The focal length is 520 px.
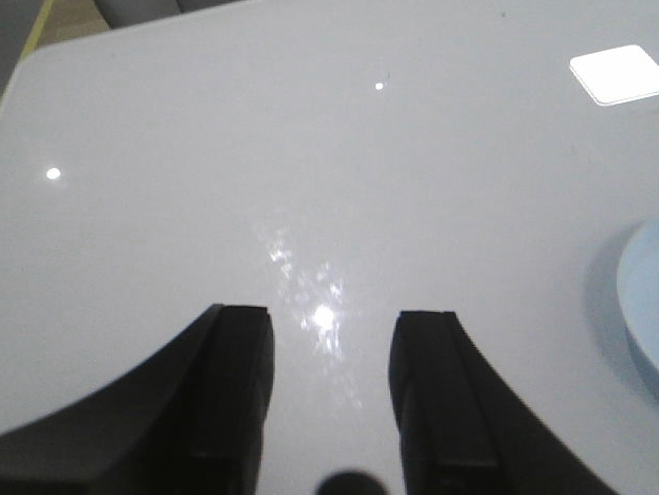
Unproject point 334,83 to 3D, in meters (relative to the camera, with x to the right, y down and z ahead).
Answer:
(0.006, -0.182, 0.567)

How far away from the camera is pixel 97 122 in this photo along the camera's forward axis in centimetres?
59.7

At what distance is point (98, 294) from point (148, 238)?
0.06 m

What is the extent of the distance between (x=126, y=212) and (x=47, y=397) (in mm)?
179

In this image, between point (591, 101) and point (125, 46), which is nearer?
point (591, 101)

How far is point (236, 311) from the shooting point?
11.4 cm

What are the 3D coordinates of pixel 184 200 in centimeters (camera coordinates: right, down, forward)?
(-13.8, -4.5, 49.6)

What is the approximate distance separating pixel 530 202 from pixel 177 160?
0.34 meters

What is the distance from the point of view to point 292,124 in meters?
0.54

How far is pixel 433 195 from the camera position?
1.471 ft

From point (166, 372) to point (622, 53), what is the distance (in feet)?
1.89

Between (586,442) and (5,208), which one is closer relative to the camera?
(586,442)

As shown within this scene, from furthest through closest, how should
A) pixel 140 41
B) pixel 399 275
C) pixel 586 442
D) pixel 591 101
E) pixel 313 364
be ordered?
pixel 140 41
pixel 591 101
pixel 399 275
pixel 313 364
pixel 586 442

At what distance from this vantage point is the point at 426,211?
43.8 cm

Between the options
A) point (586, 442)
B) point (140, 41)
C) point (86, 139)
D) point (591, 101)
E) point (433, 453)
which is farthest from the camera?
point (140, 41)

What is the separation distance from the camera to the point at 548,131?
46.9 centimetres

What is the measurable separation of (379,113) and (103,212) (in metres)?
0.29

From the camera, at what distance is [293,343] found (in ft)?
1.27

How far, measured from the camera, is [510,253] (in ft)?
1.31

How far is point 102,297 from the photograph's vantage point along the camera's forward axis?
1.451 ft

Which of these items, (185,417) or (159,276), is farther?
(159,276)

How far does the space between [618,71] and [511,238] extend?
23.4 cm

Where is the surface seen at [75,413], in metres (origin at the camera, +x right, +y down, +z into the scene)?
(-0.035, 0.023, 0.074)
